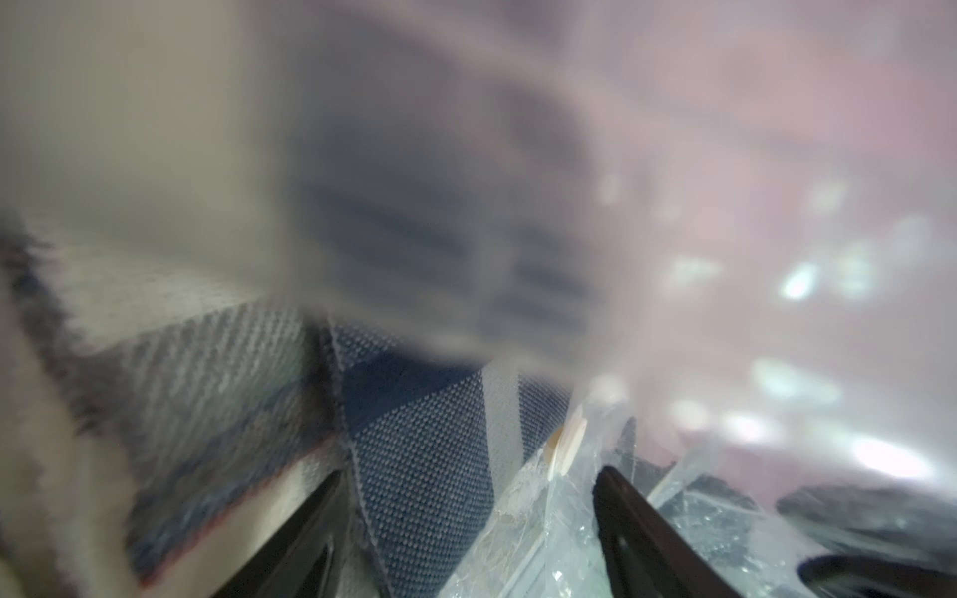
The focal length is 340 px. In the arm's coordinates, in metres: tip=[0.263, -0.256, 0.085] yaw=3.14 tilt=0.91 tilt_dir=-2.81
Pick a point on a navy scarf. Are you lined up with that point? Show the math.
Navy scarf: at (425, 465)
Where the gripper would land if it went straight down: (410, 441)
Error right in the picture ≈ 0.005 m
Error up in the picture ≈ -0.011 m
Picture right, in the arm's axes = (cos(yaw), sin(yaw)) = (cos(3.14), sin(3.14)) = (-1.000, 0.002)
Picture up, in the arm's axes = (-sin(yaw), cos(yaw)) = (-0.002, -1.000)
Move = error right × picture right + error up × picture up = 0.005 × (-1.000, 0.002) + (-0.011) × (-0.002, -1.000) = (-0.005, 0.011) m
New position = tip + move = (0.263, -0.256) + (-0.005, 0.011) = (0.258, -0.245) m
Distance to move = √((-0.005)² + 0.011²) = 0.012 m
Lined up (within 0.02 m)? 0.012 < 0.02, so yes
